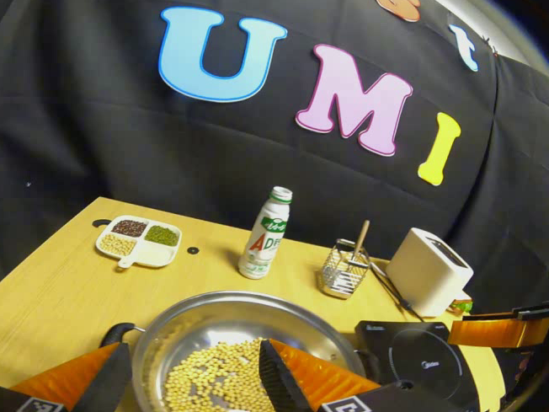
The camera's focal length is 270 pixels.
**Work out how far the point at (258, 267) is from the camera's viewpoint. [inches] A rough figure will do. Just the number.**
20

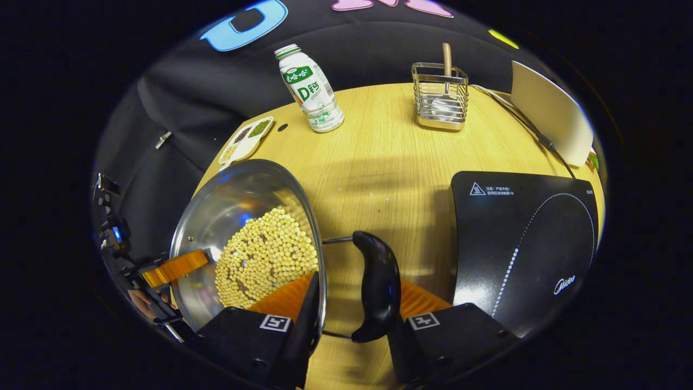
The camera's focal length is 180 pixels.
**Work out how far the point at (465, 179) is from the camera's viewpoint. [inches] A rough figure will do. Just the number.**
5

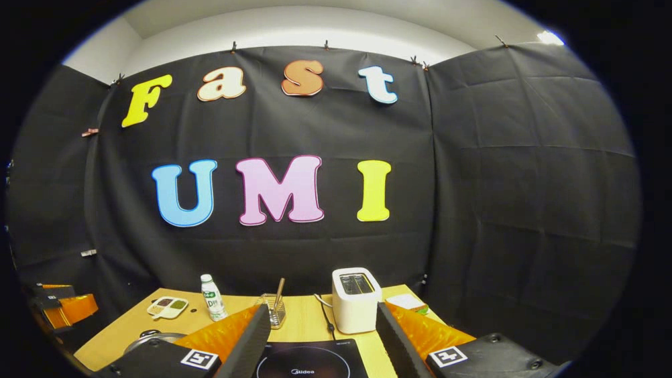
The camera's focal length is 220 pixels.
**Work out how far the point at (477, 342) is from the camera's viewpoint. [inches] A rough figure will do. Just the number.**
2

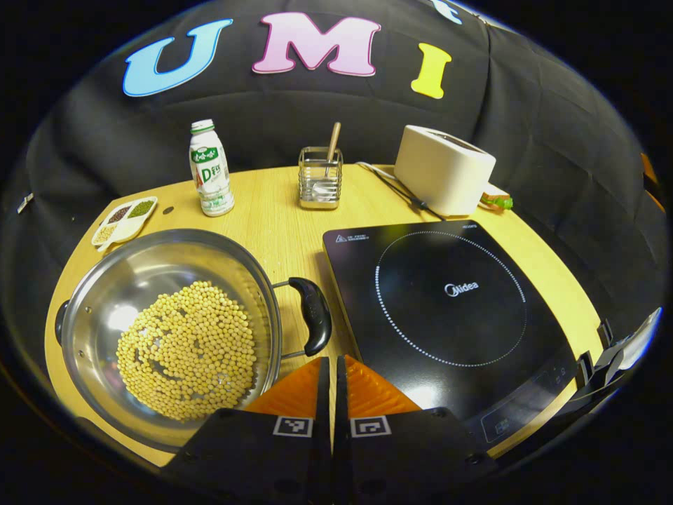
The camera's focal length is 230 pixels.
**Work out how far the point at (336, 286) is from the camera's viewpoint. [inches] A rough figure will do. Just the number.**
9

